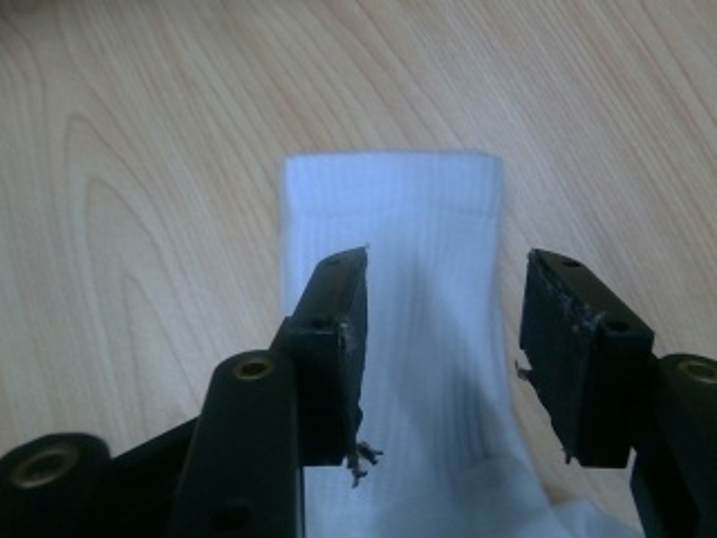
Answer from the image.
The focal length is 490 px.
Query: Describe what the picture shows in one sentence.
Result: Two black gripper fingers are held open above a white sock lying flat on a light wood-grain surface.
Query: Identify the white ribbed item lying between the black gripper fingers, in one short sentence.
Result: It is a sock.
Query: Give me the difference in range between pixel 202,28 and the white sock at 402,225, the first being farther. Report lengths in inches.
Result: 1.2 inches
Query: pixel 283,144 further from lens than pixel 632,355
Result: yes
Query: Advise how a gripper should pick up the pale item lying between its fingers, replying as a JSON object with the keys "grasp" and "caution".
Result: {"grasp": "pinch the fabric between the two fingers and lift it gently", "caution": "the fabric is soft and may fold or snag on the rough finger edges"}
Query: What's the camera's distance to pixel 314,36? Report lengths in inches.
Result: 7.5 inches
